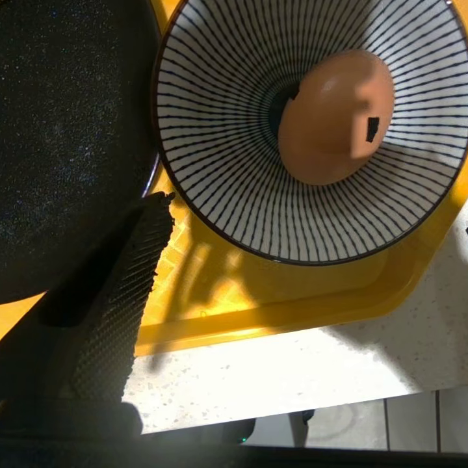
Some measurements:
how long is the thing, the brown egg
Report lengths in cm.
5.8
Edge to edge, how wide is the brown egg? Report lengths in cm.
4.0
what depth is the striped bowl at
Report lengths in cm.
17.9
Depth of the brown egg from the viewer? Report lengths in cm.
16.3
